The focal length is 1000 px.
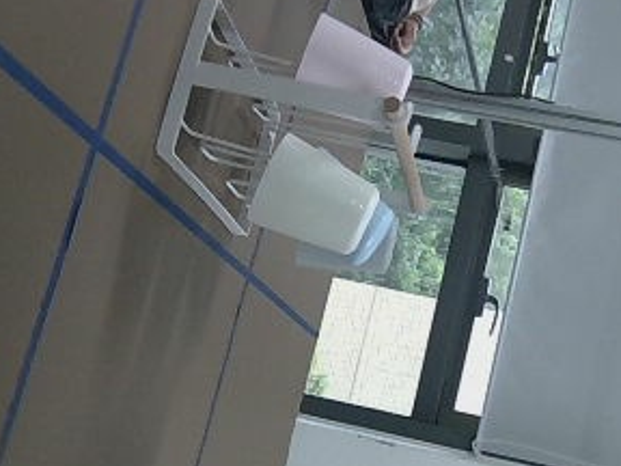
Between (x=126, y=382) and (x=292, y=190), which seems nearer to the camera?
(x=292, y=190)

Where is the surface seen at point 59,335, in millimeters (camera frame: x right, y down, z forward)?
(-163, 67, 671)

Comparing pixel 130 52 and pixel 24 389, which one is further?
pixel 130 52

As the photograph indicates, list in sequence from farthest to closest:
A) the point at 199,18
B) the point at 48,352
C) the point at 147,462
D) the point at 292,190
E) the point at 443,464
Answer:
1. the point at 443,464
2. the point at 147,462
3. the point at 199,18
4. the point at 292,190
5. the point at 48,352

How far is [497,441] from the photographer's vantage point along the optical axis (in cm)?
257.3

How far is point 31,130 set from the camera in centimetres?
59.4

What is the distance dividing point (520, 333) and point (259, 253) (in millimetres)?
1692

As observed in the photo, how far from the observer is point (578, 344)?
101.65 inches

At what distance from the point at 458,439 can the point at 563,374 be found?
13.52 inches

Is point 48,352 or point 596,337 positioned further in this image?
point 596,337

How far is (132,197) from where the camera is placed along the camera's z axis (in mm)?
741

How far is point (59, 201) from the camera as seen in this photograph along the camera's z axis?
63.9 centimetres

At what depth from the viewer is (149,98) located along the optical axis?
73.8 cm

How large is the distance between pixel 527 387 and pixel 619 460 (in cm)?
30.3

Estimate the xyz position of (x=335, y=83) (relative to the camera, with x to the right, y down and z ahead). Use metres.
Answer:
(0.020, -0.114, 0.779)

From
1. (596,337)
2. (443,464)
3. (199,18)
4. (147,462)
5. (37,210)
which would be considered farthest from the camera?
(596,337)

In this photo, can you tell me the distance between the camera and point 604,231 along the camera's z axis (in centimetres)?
263.4

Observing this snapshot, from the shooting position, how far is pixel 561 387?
2.567 m

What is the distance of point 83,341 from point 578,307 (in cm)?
208.8

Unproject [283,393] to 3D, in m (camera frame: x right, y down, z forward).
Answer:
(-0.035, 0.207, 1.288)

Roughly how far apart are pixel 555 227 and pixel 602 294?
0.729 feet

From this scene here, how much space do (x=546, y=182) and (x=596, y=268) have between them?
0.903 ft

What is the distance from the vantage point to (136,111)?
0.722 m
